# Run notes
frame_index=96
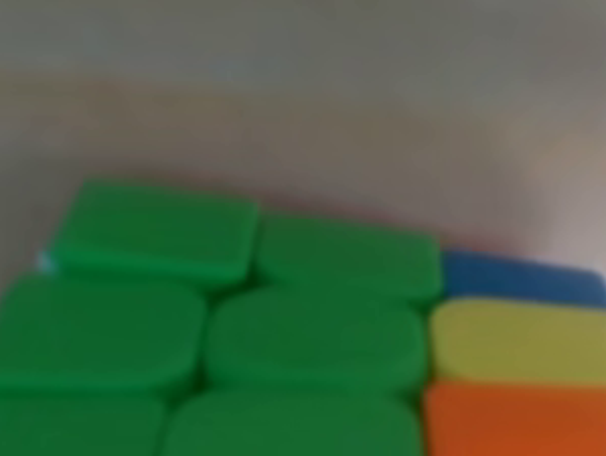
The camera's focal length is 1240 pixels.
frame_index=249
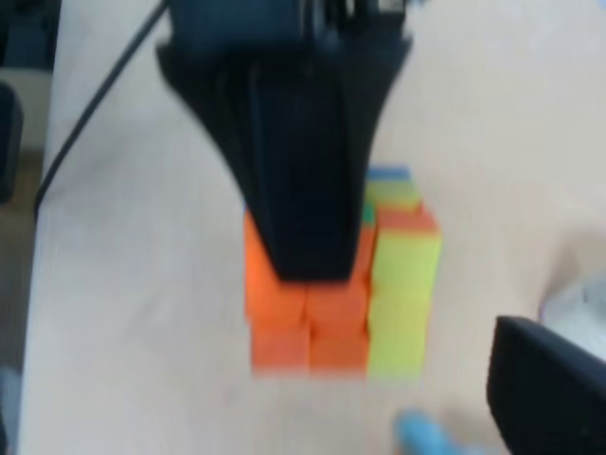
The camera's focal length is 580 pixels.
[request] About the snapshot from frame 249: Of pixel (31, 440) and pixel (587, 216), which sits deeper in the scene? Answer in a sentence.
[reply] Looking at pixel (31, 440) and pixel (587, 216), the one further back is pixel (587, 216).
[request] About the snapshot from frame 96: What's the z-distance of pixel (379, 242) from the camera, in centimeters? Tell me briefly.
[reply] The range from the camera to pixel (379, 242) is 12.9 cm.
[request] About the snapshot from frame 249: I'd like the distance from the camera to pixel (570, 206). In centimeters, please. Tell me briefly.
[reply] Pixel (570, 206) lies at roughly 45.9 cm from the camera.
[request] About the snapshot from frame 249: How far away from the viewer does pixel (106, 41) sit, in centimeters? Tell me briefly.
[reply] Pixel (106, 41) has a depth from the camera of 47.4 cm.
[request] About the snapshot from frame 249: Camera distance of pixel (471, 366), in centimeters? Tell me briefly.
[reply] The camera's distance to pixel (471, 366) comes out to 41.0 cm.
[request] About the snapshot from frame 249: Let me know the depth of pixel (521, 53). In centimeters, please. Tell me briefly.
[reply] Pixel (521, 53) lies at roughly 49.7 cm from the camera.
